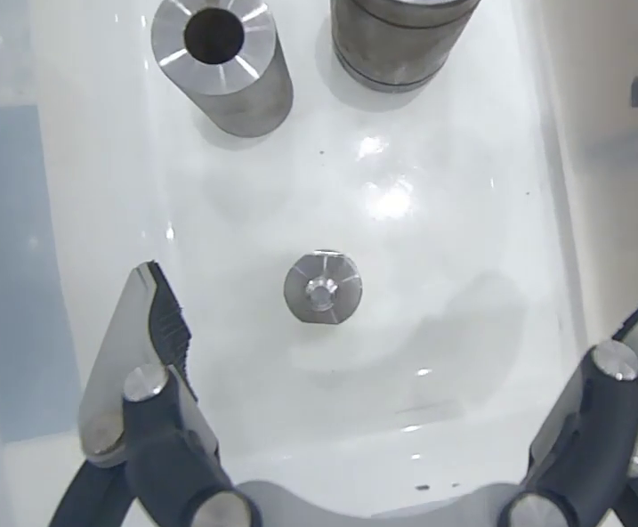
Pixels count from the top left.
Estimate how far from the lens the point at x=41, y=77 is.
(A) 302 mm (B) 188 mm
B
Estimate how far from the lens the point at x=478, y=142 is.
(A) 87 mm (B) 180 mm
B
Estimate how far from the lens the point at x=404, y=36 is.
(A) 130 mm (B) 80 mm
A
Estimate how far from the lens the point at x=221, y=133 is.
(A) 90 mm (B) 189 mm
B
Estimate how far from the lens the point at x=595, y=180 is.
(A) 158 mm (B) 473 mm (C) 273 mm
A
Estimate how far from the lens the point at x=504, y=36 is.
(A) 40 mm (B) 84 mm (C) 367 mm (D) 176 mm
D
